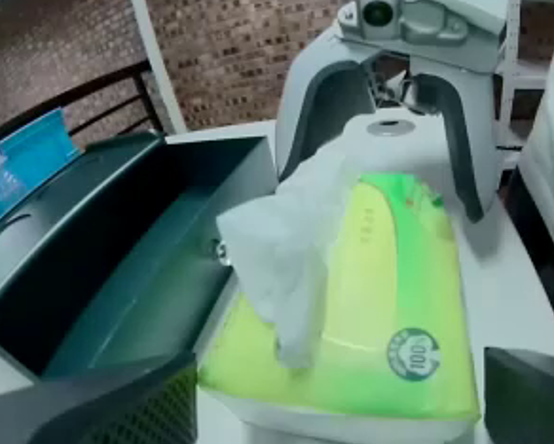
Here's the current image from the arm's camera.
Query: Between the pack at (355,319) and the point at (128,14), how much farther out is the latter?
Result: 69.6 inches.
Query: Between the point at (444,289) and the point at (431,67), how much farther out is the latter?
Result: 2.6 inches.
Query: Between the point at (522,384) and the point at (188,65), how much farther out is the latter?
Result: 77.0 inches.
Query: Between the point at (511,334) and the point at (150,61), how much farther out is the latter?
Result: 72.1 inches.
